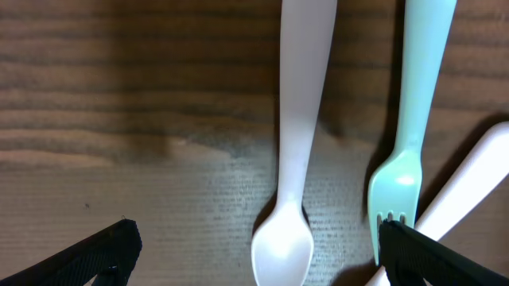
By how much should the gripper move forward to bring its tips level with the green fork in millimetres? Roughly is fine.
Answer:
33 mm along the approach axis.
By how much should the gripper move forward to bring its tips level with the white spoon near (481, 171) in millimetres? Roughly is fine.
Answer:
33 mm along the approach axis.
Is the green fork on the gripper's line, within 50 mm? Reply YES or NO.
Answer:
NO
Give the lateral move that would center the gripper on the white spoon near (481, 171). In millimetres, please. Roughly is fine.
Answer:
My estimate is 108 mm right.
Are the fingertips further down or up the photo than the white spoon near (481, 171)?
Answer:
In the photo, the fingertips appear further down.
